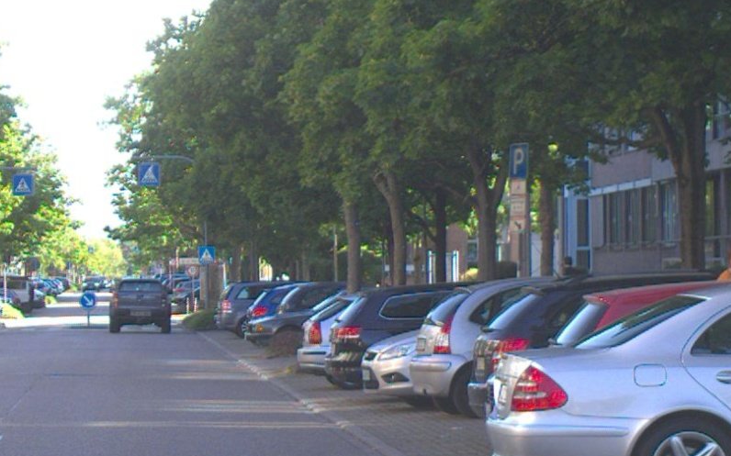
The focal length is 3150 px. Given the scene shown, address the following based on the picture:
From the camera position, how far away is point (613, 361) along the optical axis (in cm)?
1959

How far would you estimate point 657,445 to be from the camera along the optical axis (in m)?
19.4

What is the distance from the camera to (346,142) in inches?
2001

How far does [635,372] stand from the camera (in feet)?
64.1

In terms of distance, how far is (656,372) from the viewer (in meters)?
19.5

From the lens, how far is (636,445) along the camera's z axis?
19.4 meters

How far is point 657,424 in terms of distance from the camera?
19428 millimetres

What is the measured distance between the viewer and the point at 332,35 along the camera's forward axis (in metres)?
51.4
